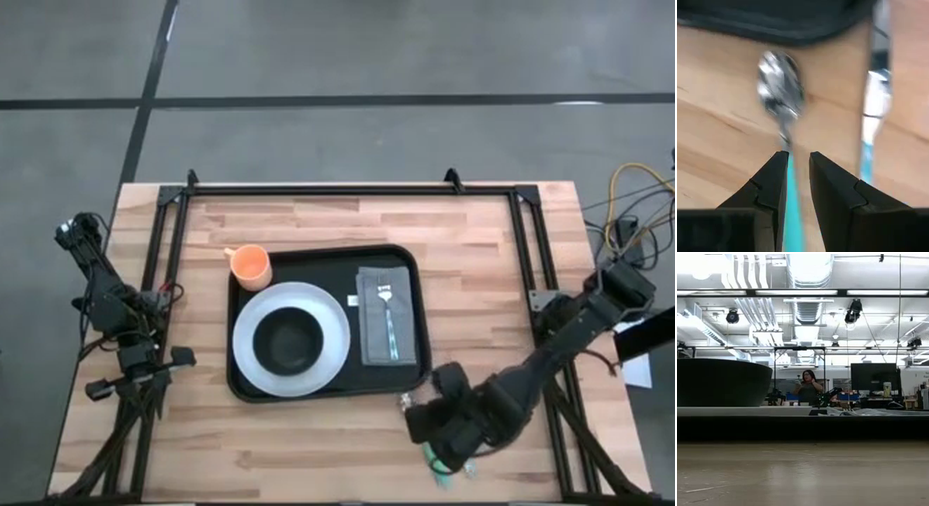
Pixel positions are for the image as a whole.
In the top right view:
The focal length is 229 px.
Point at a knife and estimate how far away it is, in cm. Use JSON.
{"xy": [874, 98], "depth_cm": 17.8}
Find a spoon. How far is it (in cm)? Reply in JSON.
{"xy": [780, 84], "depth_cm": 17.7}
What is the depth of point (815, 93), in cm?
19.1
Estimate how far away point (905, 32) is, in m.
0.17
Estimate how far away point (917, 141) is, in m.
0.18
